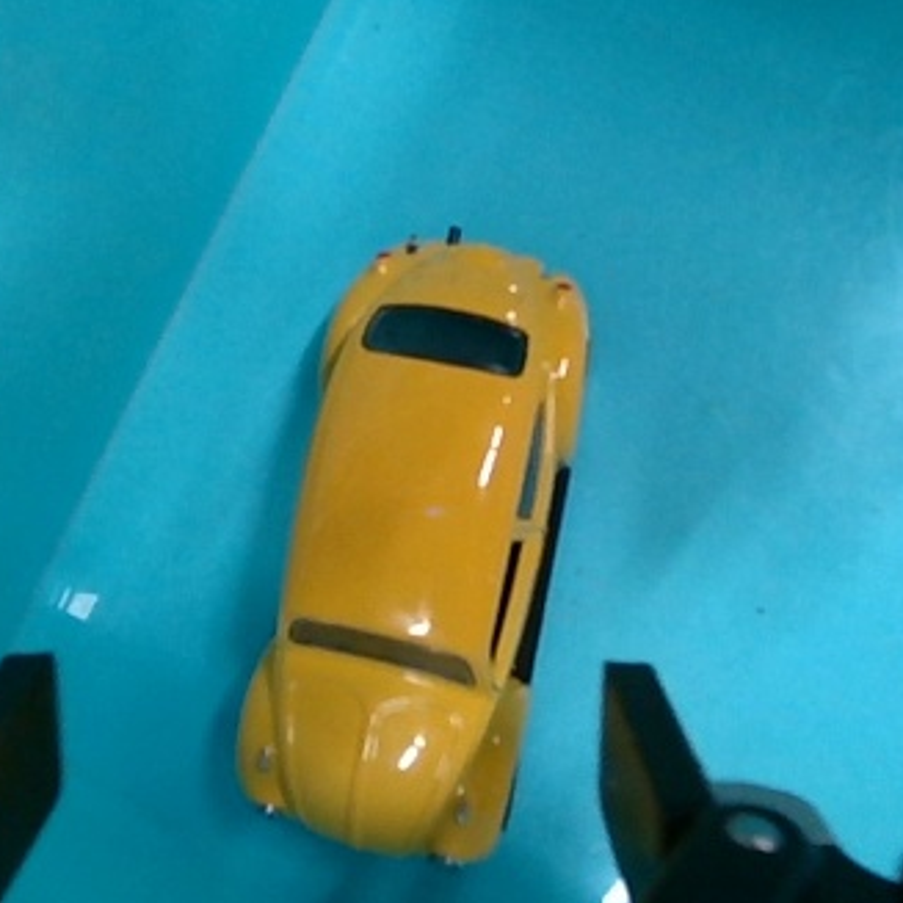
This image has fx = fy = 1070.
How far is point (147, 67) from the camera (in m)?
0.169
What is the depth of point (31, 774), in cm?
14.2
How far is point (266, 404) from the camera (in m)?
0.207
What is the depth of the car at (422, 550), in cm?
17.2
